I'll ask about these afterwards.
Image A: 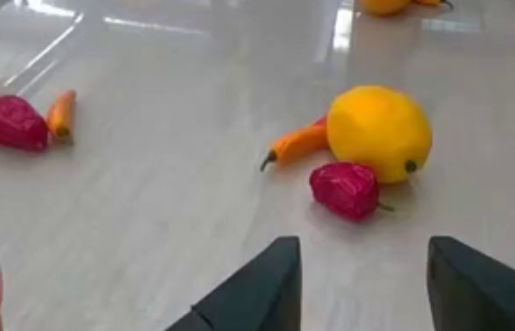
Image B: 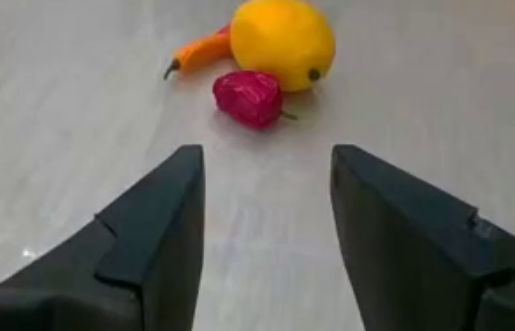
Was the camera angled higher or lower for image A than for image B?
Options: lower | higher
higher
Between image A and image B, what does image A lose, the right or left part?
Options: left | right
right
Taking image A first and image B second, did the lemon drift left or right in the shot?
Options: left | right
left
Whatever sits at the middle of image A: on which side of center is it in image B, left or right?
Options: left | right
left
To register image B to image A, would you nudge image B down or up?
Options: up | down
down
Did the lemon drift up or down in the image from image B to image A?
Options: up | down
down
